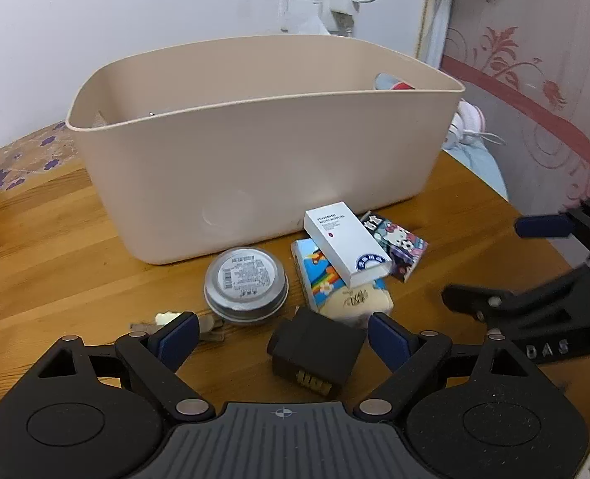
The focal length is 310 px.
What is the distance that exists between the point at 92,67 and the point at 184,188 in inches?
18.29

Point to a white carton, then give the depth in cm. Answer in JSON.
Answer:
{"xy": [345, 244], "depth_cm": 18.6}

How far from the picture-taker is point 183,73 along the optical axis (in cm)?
27.8

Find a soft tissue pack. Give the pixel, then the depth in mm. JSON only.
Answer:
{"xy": [318, 277], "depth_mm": 189}

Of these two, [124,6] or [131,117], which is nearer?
[131,117]

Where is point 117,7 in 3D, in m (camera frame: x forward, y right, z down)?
(0.344, -0.292, -0.392)

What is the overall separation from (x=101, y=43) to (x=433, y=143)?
0.533 m

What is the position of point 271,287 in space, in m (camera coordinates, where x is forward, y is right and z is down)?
(0.184, -0.014, 0.029)

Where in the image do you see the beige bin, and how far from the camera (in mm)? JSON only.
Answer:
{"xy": [260, 157], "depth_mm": 166}

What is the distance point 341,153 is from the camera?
0.187m

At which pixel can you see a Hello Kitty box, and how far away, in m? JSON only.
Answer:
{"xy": [400, 247], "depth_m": 0.209}

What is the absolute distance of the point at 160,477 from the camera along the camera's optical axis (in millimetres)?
37

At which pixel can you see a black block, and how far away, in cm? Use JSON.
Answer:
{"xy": [314, 354], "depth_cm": 14.4}

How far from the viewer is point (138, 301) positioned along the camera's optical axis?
19.1 cm

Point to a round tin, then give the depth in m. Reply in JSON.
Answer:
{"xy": [245, 284], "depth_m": 0.183}

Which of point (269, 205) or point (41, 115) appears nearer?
point (269, 205)

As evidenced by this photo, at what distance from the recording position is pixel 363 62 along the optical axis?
0.318 m

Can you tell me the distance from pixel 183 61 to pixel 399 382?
33.0 cm

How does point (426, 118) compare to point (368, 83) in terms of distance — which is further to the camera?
point (368, 83)

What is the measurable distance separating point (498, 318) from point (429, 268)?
10.0 centimetres

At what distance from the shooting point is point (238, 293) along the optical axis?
0.588ft

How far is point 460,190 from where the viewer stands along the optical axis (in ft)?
1.009

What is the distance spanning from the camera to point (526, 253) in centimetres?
24.6
